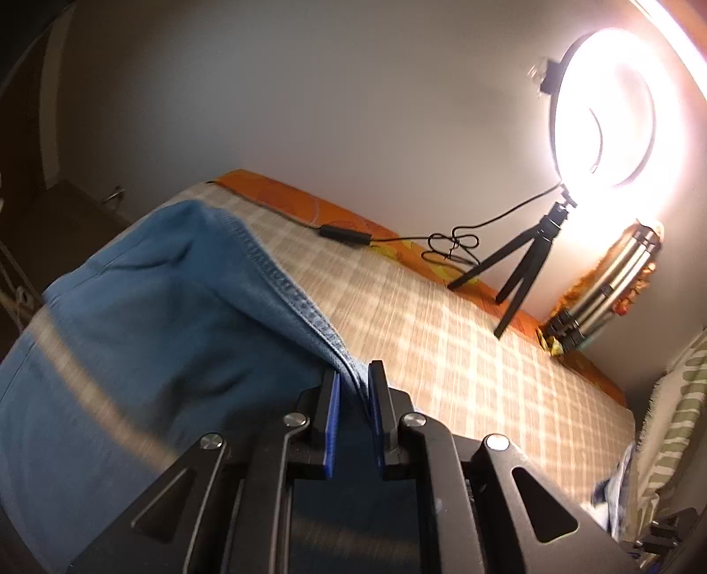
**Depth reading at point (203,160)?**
I'd estimate 441 mm.

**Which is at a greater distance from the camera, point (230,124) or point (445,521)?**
Point (230,124) is further.

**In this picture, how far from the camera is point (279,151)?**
I'd estimate 397 mm.

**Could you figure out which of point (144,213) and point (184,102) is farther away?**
Point (144,213) is further away.

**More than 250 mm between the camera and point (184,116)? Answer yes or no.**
yes

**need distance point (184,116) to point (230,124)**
It's about 133 mm.

